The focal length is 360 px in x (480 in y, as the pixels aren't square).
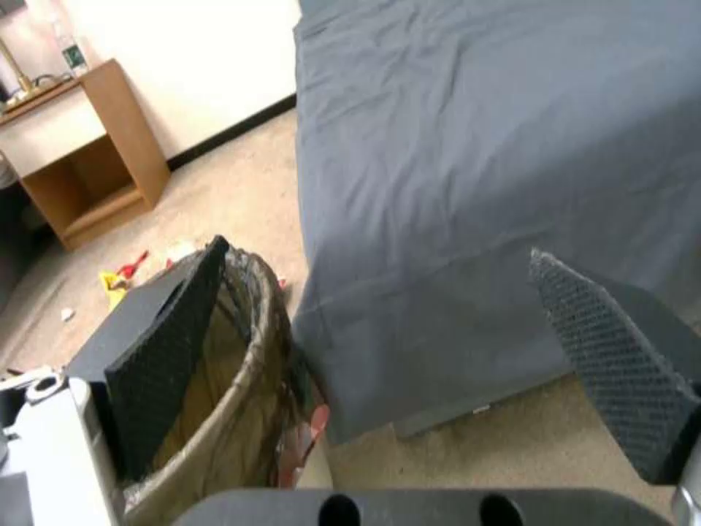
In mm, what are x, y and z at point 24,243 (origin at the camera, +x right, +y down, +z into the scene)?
(-1440, -63, 1528)

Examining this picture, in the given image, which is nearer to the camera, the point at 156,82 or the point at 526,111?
the point at 526,111

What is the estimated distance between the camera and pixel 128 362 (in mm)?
71

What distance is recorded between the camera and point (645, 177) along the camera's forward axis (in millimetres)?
304

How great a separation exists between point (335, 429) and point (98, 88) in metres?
1.446

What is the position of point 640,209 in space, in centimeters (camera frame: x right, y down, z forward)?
(26.0, -3.6, 31.3)

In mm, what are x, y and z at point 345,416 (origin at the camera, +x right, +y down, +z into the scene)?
(-6, 119, 364)

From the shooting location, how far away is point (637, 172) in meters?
0.302

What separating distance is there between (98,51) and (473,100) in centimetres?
166.8

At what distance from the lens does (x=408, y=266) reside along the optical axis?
310 millimetres

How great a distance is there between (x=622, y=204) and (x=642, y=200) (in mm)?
19

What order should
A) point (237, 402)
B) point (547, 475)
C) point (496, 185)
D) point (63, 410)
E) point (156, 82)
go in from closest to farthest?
point (63, 410), point (237, 402), point (496, 185), point (547, 475), point (156, 82)

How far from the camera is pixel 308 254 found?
1.087 feet

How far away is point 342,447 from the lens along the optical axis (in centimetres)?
51.0

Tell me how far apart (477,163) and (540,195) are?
57mm

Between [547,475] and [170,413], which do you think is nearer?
[170,413]

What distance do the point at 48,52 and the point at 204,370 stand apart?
1.581m

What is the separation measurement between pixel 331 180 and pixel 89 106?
1.303 meters

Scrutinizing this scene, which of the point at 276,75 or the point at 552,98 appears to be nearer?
the point at 552,98

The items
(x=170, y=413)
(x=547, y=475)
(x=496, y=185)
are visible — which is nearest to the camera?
(x=170, y=413)

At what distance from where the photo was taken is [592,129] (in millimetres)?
300

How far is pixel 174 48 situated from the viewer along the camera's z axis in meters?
1.483

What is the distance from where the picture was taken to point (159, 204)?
4.786 feet
